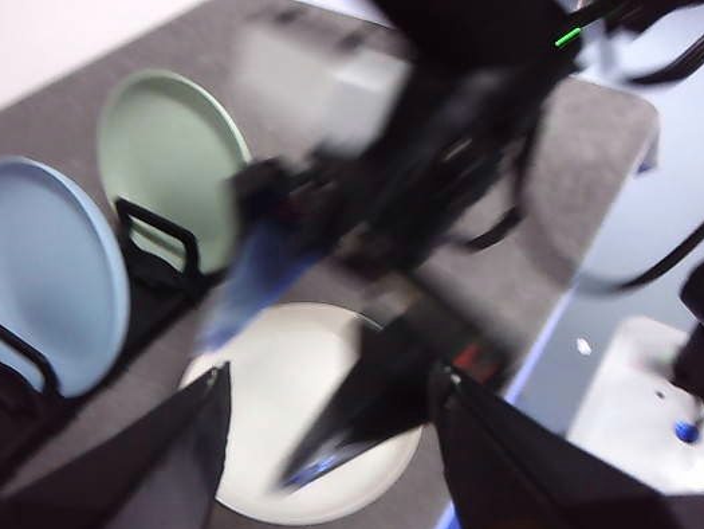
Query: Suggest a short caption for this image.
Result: Robot arm handling plates
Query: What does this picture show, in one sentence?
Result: A blurry black robot arm reaches over a cream plate lying on a grey surface, with a blue plate and a green plate standing in black holders at the left.
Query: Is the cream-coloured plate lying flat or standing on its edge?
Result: Lying flat
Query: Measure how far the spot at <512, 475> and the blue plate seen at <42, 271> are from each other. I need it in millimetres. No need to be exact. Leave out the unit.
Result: 515
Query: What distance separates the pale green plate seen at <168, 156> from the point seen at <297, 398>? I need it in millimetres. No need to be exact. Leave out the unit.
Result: 271
